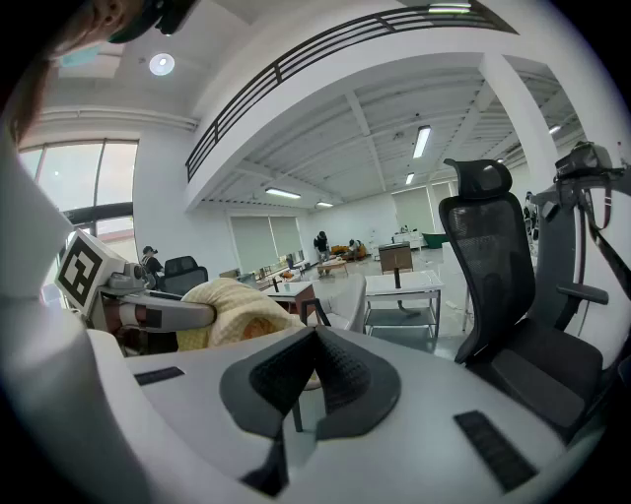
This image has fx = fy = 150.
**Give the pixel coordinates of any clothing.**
x=231, y=307

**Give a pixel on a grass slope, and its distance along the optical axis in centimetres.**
There isn't a grass slope in this view.

